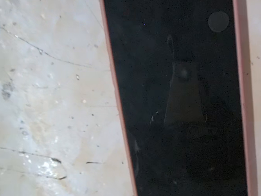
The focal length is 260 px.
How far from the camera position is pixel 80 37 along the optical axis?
0.574 feet

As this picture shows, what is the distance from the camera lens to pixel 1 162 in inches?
7.40

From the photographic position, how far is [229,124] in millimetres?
150

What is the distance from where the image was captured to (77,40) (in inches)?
6.90

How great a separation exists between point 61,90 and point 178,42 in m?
0.075

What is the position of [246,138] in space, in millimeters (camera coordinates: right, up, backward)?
(70, -22, -148)

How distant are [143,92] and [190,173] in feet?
0.177

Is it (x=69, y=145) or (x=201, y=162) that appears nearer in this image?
(x=201, y=162)

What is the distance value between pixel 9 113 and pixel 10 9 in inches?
2.13

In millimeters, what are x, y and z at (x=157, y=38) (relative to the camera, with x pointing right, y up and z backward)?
(17, 31, -157)

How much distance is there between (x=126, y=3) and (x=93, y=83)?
0.048m

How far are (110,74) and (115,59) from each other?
14 mm

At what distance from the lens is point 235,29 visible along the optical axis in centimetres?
14.7

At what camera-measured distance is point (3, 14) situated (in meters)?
0.181

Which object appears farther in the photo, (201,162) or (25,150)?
(25,150)

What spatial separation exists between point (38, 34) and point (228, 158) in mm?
129

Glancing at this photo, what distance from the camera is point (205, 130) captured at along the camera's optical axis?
15.4 centimetres

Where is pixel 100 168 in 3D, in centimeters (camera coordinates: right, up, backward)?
(-1.8, -4.3, -17.8)

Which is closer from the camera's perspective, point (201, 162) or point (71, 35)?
point (201, 162)

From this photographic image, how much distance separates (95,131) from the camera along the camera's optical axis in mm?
177

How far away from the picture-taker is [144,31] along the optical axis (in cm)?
15.8
